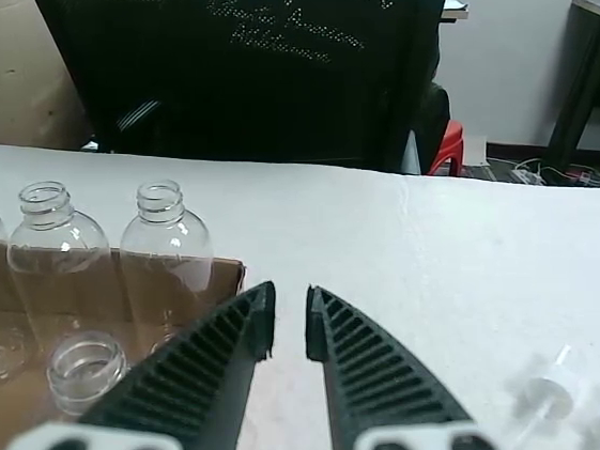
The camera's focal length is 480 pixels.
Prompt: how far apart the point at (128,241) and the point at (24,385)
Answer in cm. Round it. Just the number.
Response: 11

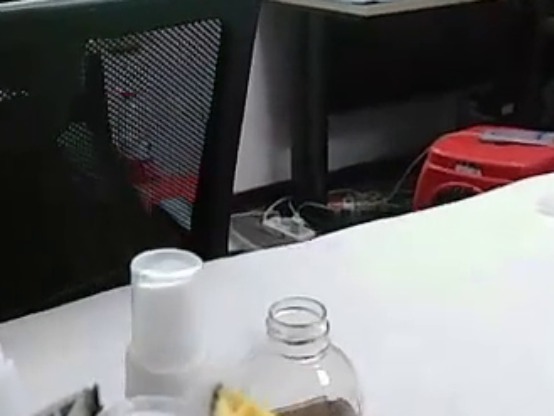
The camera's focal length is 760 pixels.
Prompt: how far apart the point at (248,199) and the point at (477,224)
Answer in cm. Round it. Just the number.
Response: 206

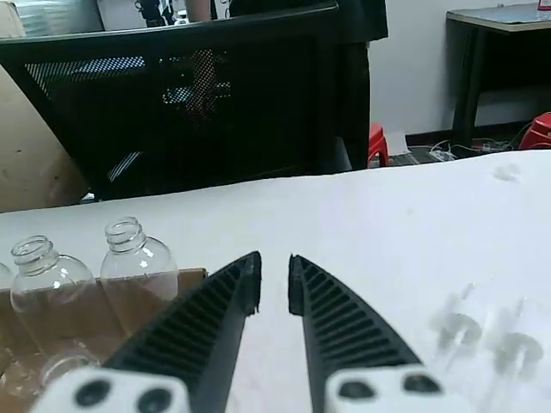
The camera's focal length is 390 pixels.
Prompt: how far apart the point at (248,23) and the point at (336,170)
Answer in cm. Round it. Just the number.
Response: 32

